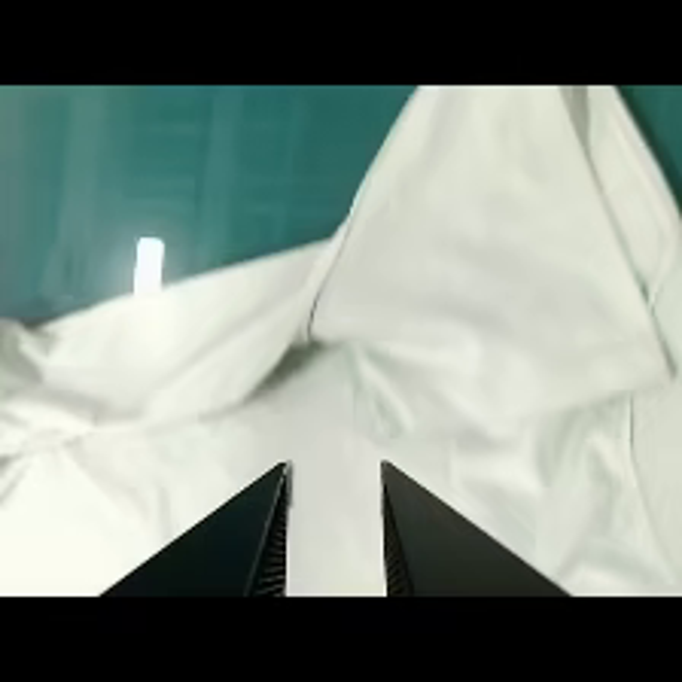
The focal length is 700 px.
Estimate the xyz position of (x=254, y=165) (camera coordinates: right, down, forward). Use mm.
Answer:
(-27, -140, 458)

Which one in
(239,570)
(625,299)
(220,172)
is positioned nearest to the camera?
(239,570)

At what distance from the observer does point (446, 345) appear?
37.0 centimetres

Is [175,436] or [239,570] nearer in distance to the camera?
[239,570]

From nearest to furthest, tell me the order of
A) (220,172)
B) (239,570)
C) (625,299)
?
(239,570)
(625,299)
(220,172)

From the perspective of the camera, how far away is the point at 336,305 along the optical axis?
40.1cm

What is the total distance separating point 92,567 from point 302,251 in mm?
325

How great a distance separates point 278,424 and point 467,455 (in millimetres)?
133

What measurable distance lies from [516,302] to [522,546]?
0.13m

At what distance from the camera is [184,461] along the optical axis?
511mm

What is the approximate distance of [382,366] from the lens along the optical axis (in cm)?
39.8

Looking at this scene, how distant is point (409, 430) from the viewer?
395mm

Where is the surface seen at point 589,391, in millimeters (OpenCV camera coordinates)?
(138, 6, 329)

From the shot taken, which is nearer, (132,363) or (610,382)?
(610,382)

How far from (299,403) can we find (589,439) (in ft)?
0.58

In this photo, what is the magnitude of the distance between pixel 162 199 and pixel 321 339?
18.0cm

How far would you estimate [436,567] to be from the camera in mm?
111

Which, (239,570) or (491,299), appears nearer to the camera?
(239,570)

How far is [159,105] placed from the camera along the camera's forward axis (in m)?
0.51

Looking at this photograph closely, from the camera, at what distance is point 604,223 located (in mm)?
324

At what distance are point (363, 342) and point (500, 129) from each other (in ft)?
0.43

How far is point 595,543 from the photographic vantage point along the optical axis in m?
0.34

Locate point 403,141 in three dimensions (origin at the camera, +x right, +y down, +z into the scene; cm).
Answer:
(5.9, -13.1, 38.6)
